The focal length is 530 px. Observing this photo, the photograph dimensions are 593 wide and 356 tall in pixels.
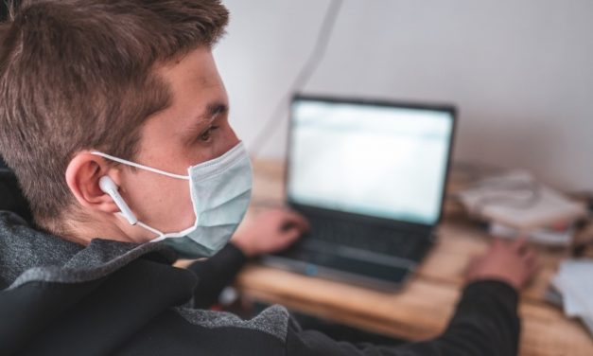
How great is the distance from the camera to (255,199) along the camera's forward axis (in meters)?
1.54

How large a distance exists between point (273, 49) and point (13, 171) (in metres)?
1.03

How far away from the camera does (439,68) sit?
1.48 meters

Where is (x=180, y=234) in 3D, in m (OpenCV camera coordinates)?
(-0.18, 0.09, 0.80)

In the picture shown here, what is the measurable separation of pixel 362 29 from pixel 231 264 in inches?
31.8

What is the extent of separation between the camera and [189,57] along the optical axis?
709mm

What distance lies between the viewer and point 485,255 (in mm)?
1112

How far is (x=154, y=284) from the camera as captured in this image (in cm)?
62

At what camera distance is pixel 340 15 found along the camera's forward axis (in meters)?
1.54

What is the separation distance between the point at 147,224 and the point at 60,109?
206 millimetres

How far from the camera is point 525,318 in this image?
3.23 feet

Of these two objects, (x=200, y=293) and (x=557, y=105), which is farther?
(x=557, y=105)

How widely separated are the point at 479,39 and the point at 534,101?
0.22 meters

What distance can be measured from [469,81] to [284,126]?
60 centimetres

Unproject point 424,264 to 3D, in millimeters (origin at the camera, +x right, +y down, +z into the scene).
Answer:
(283, 192, 1177)

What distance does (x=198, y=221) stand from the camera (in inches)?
31.7

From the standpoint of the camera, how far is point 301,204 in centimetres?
143

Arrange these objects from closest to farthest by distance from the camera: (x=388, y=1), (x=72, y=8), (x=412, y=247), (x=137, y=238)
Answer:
(x=72, y=8), (x=137, y=238), (x=412, y=247), (x=388, y=1)

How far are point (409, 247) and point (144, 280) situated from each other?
2.44ft

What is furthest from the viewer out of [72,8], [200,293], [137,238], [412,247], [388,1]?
[388,1]

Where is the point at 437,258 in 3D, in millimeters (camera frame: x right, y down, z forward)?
(321, 182, 1211)

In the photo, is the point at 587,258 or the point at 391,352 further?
the point at 587,258
